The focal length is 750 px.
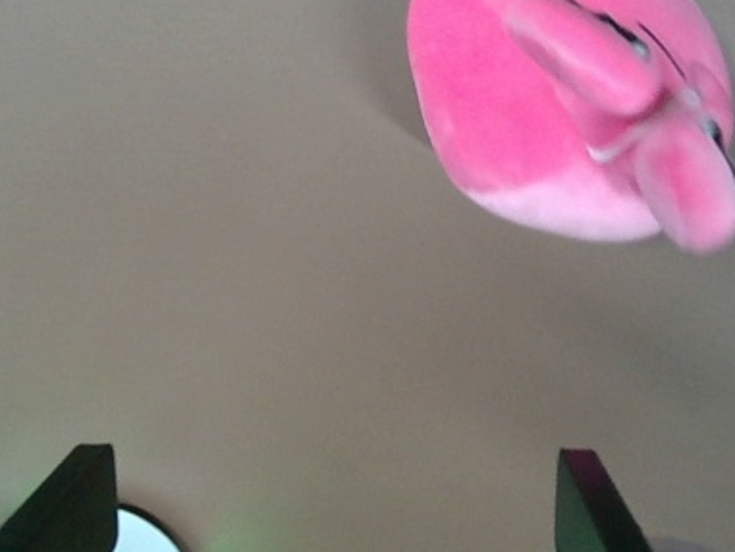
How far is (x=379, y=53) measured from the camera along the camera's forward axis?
45.9 cm

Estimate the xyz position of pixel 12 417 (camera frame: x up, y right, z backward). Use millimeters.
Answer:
(-121, -306, -661)

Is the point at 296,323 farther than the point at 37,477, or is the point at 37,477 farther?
the point at 37,477

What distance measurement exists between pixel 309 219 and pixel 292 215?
0.013 m

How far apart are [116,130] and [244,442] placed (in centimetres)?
26.5

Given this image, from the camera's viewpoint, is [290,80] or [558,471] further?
[290,80]

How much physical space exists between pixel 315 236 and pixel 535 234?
0.493ft

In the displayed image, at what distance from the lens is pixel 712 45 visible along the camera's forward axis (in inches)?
13.61

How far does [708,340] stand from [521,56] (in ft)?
0.928

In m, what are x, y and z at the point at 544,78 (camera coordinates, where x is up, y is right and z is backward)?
(0.083, 0.074, -0.304)

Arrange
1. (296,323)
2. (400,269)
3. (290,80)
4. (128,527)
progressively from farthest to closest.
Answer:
(128,527)
(296,323)
(400,269)
(290,80)

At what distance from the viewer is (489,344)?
0.531 m

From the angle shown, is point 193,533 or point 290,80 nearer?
point 290,80

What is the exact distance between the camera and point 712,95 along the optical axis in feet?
1.099

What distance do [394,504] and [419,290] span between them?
0.630 feet

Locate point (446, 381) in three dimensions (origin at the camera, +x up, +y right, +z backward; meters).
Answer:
(-0.075, 0.058, -0.551)

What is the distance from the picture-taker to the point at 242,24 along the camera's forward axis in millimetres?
469

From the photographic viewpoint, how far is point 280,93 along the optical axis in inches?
19.04

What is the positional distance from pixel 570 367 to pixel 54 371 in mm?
412

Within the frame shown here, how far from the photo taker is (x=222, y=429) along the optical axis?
614 mm

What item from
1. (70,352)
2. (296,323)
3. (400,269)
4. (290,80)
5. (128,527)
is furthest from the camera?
(128,527)

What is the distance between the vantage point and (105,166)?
0.535 meters

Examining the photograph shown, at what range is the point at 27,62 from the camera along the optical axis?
0.513 metres
